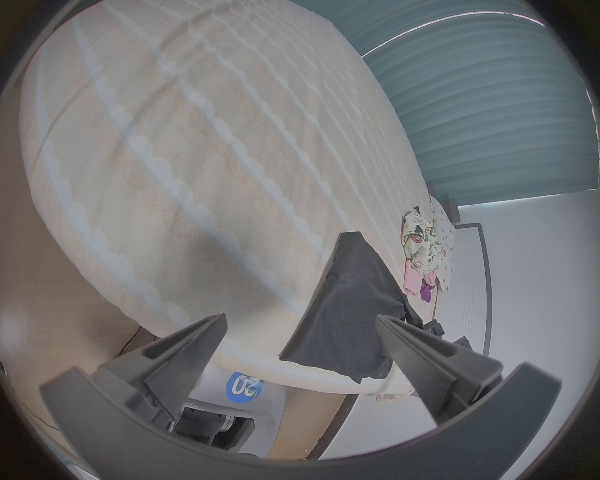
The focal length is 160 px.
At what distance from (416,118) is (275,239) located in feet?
5.338

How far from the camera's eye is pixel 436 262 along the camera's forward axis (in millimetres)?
450

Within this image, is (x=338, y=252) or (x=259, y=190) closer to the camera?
(x=259, y=190)

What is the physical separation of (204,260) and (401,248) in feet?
1.666

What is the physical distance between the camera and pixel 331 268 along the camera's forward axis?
206 millimetres

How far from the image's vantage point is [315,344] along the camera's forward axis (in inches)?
6.80

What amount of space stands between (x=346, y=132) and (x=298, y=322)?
350 millimetres

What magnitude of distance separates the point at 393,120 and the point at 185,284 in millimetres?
1064

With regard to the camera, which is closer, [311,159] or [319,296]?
[319,296]

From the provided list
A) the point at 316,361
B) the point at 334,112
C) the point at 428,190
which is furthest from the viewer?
the point at 428,190

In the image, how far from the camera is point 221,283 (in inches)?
5.12

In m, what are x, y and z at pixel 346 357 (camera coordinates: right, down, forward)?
(0.072, 0.177, 0.209)

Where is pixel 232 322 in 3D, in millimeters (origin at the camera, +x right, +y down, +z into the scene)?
(-60, 75, 132)

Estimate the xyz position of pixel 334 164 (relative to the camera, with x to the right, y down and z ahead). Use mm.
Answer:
(58, -124, 249)

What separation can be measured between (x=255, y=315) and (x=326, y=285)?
0.293 ft

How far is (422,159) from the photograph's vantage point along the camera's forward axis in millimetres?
1208

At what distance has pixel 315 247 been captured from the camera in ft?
0.677

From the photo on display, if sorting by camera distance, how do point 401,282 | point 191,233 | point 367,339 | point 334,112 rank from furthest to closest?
point 401,282, point 334,112, point 367,339, point 191,233

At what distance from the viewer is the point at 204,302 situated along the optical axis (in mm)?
119

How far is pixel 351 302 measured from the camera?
212mm

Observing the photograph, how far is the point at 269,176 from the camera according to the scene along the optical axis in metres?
0.169

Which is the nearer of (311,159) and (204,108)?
(204,108)

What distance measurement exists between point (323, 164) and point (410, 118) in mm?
1480
